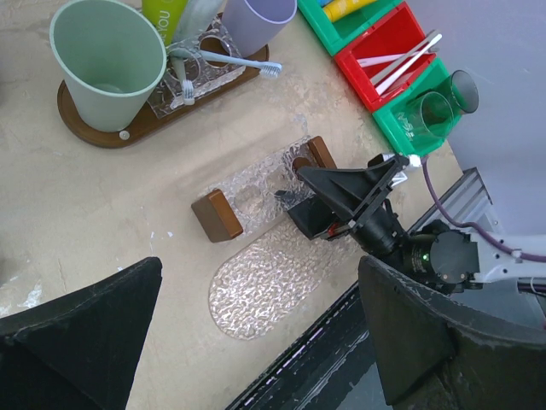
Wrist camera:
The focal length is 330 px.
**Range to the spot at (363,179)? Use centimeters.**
About 39.2 cm.

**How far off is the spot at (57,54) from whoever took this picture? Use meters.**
0.253 m or so.

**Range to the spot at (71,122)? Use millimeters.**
That's 366 mm.

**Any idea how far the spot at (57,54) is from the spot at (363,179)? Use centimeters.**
approx 31.7 cm

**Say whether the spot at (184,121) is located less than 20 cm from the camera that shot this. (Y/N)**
N

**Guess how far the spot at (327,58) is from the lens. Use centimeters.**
About 60.3 cm from the camera.

